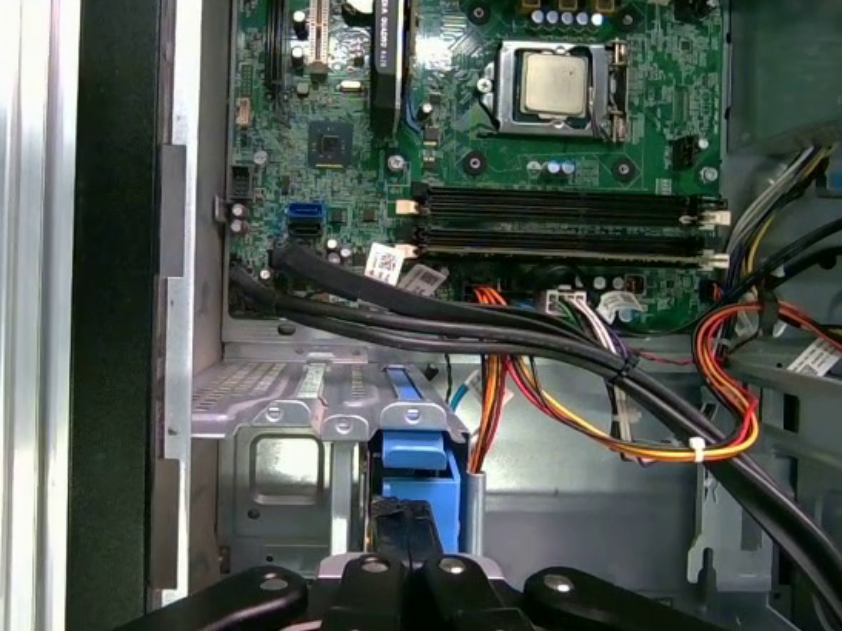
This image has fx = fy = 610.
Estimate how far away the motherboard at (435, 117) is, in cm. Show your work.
Actual size ≈ 24.6 cm
Edges: (232, 116), (723, 119)
Apparent size = √((723 − 232)² + (119 − 116)²) = 491 px
Depth = focal length × actual size ÷ apparent size = 610 × 24.6 ÷ 491 = 30.6 cm
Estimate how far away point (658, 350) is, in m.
0.308
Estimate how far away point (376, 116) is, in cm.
24.7
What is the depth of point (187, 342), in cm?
14.8
